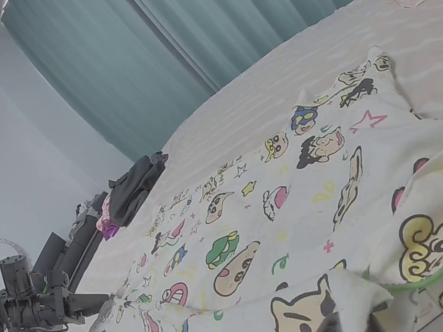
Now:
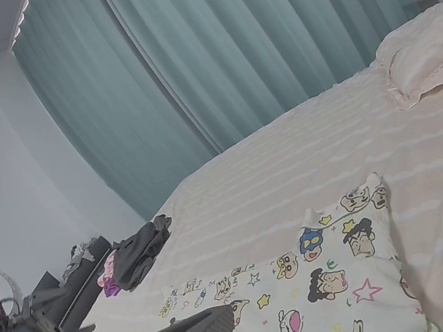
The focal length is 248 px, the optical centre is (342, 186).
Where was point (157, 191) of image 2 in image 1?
[153, 138]
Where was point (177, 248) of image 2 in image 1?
[171, 175]
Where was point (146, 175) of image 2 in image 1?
[145, 124]
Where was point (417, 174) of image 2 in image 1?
[425, 45]
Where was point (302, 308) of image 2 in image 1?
[290, 181]
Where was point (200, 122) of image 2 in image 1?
[197, 62]
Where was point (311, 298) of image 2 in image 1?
[300, 165]
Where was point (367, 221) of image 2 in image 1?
[368, 80]
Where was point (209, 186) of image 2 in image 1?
[205, 117]
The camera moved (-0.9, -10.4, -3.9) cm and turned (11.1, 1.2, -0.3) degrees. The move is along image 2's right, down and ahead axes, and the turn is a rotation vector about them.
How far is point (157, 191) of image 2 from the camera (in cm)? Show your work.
In image 1: (153, 138)
Lens distortion: too large to triangulate
Depth by eye ≈ 198.1 cm
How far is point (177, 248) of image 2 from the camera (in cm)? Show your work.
In image 1: (171, 175)
Lens distortion: too large to triangulate
Depth by eye ≈ 66.4 cm
